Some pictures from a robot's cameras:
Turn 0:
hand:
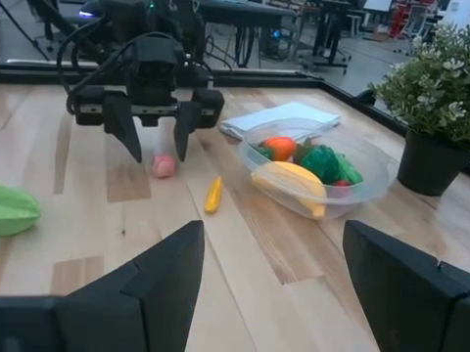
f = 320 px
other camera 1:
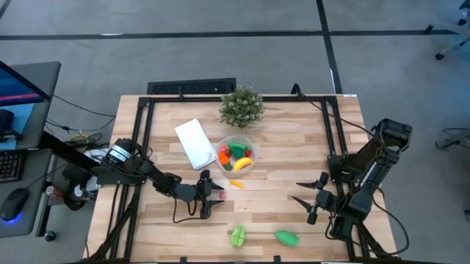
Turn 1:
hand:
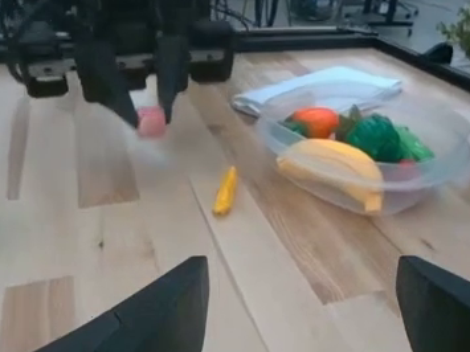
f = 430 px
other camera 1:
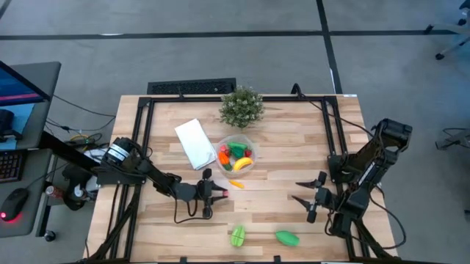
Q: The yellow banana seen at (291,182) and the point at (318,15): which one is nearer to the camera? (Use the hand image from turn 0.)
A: The yellow banana seen at (291,182).
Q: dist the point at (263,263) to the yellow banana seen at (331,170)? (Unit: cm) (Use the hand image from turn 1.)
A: 8.9 cm.
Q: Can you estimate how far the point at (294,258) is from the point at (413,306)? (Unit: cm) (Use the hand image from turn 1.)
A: 19.8 cm.
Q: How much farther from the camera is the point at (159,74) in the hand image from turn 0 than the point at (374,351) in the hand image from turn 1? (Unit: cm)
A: 16.6 cm.
